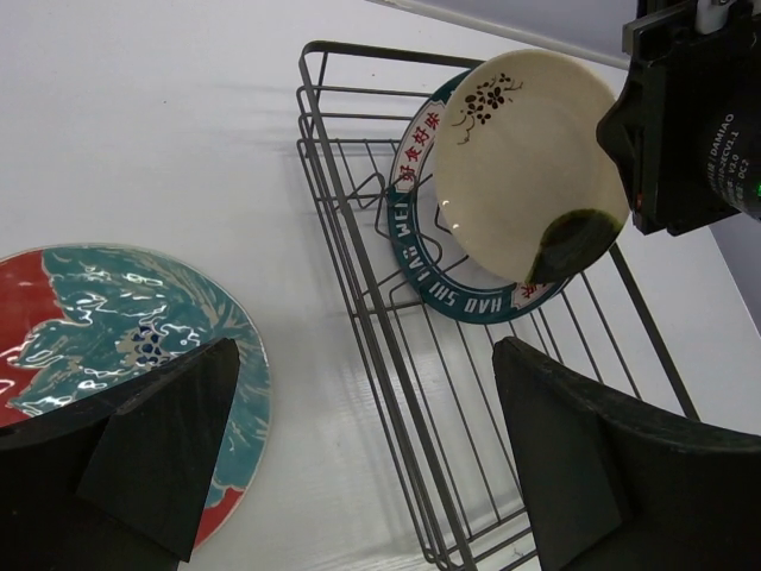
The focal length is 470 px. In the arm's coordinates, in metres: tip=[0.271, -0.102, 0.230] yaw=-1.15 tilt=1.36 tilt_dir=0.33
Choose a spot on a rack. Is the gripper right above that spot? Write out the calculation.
Rack: at (426, 362)
Going straight down, the gripper lands at: (256, 434)
Error right in the picture ≈ 0.141 m
Error up in the picture ≈ 0.072 m
Picture right, in the arm's axes = (cos(yaw), sin(yaw)) = (cos(-1.15), sin(-1.15)) = (0.408, -0.913)
Picture up, in the arm's axes = (-sin(yaw), cos(yaw)) = (0.913, 0.408)
Move = error right × picture right + error up × picture up = 0.141 × (0.408, -0.913) + 0.072 × (0.913, 0.408) = (0.123, -0.099) m
Goal = tip + move = (0.271, -0.102) + (0.123, -0.099) = (0.394, -0.201) m
Distance to move = √(0.123² + (-0.099)²) = 0.158 m
Lined up (within 0.02 m)? 0.158 ≥ 0.02, so no
